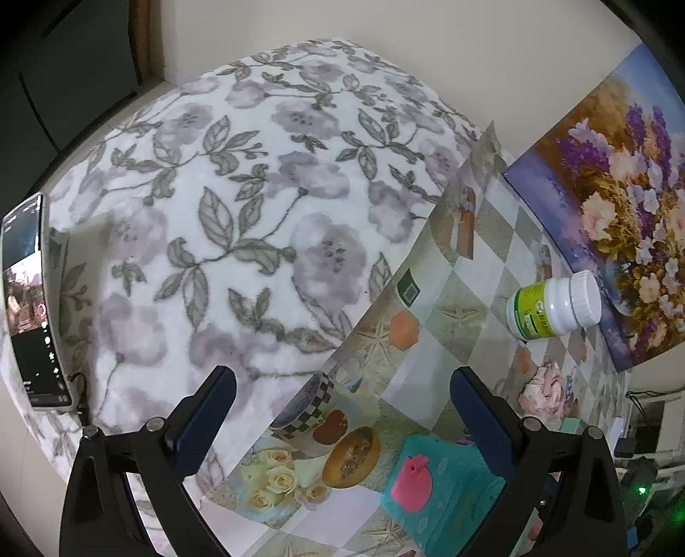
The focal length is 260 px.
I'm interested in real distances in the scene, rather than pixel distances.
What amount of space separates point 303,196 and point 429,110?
258mm

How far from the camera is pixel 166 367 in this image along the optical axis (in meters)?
0.145

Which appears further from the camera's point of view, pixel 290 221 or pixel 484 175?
pixel 484 175

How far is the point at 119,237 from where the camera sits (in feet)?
0.493

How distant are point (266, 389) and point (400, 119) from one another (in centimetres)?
32.5

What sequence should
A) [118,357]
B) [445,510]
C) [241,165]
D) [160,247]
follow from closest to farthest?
[445,510] → [118,357] → [160,247] → [241,165]

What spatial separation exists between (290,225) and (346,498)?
0.706ft

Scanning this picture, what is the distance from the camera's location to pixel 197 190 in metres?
0.179

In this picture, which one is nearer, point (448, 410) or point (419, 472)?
point (419, 472)

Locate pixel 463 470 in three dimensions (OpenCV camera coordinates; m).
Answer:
(0.066, 0.096, 0.109)

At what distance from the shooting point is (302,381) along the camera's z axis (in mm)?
172

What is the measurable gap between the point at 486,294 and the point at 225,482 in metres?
0.276

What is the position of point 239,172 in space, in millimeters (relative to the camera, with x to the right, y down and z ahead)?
(-86, -103, 193)

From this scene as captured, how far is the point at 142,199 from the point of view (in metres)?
0.162

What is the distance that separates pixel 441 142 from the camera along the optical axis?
28.1cm

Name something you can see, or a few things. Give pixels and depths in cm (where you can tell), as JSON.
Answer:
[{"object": "pink tag", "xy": [410, 482], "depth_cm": 14.1}, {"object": "phone", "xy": [30, 300]}, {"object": "floral blanket", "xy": [240, 214], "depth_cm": 18.6}]

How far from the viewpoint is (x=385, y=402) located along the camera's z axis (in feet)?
0.591

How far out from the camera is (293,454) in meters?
0.146
